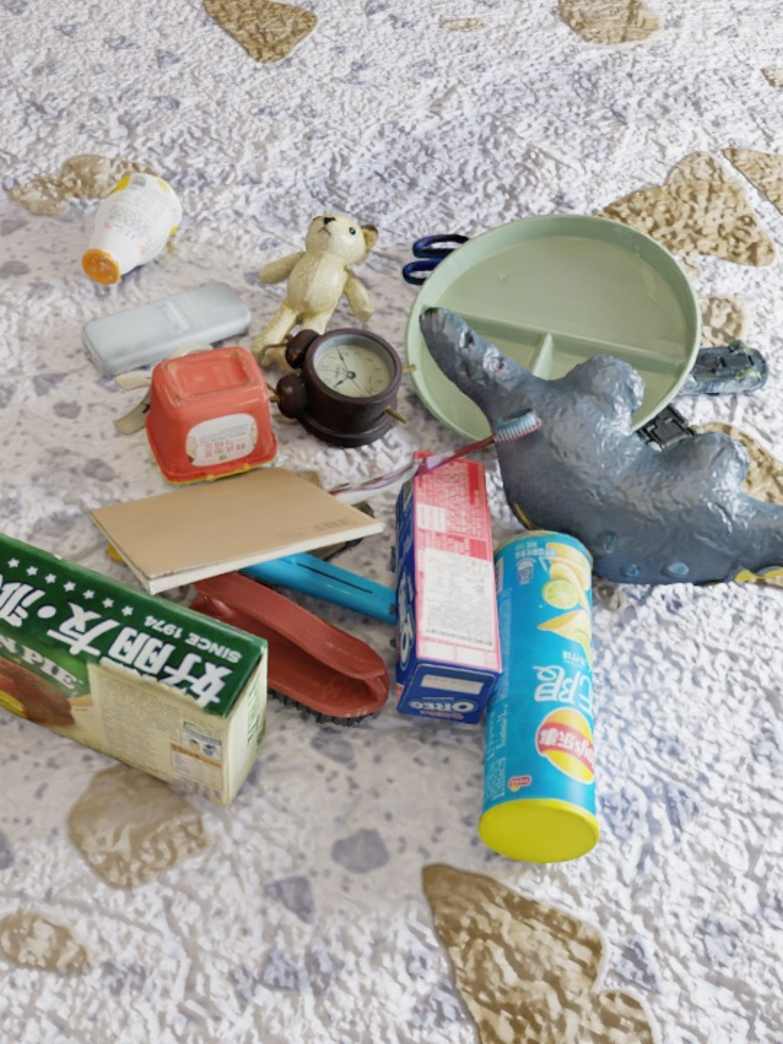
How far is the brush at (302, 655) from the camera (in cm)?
86.5
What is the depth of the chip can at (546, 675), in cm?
85.2
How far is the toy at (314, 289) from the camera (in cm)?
109.1
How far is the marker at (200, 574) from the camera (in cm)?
93.5
